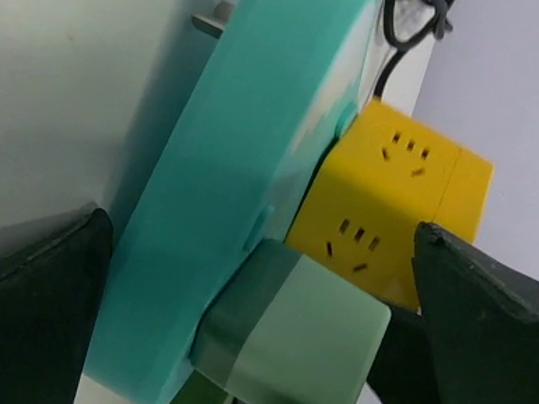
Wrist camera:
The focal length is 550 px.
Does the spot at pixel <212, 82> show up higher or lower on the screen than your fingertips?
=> higher
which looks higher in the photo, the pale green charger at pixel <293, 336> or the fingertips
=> the fingertips
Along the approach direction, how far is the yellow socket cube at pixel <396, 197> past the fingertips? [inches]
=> 1.3 inches
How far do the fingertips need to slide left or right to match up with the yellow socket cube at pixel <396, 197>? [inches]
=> right 1.8 inches
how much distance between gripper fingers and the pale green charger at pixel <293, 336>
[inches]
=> 1.2 inches
